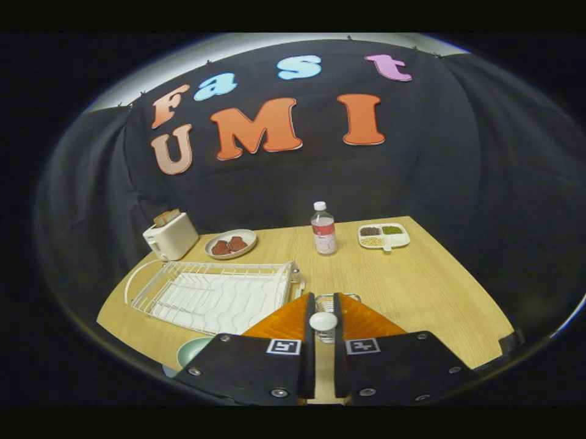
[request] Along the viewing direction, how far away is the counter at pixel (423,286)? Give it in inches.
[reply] 14.7 inches
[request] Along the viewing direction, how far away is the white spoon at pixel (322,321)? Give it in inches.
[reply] 3.7 inches
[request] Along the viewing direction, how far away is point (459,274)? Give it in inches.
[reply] 14.2 inches
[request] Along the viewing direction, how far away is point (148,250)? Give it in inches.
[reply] 35.3 inches
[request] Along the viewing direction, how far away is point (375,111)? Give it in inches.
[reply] 23.8 inches
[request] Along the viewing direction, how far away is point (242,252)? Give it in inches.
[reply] 25.2 inches
